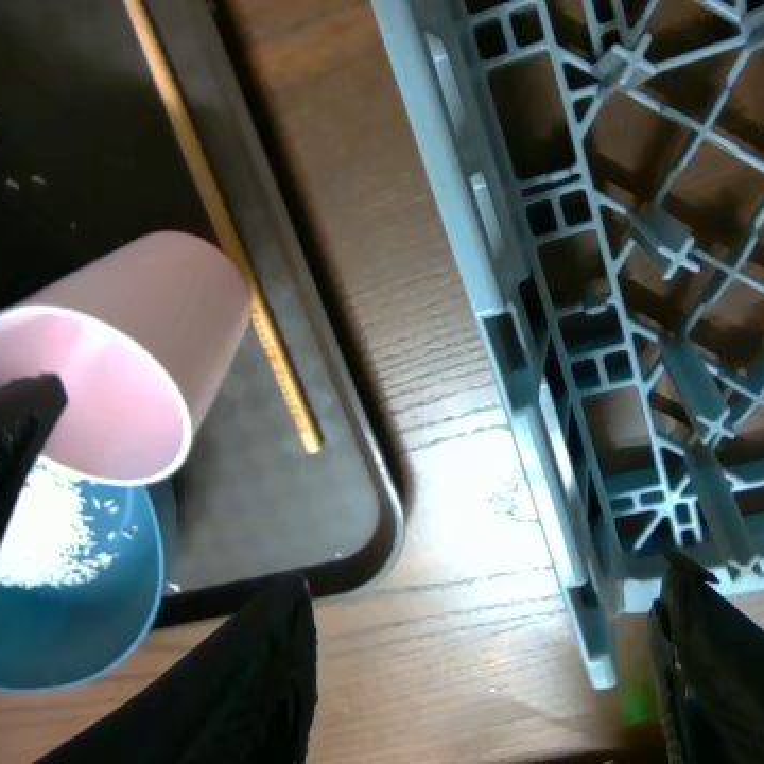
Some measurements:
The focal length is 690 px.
[request] Fingertips: closer than 10 cm to the pale pink cup at (130, 327)? Reply YES or NO.
[reply] NO.
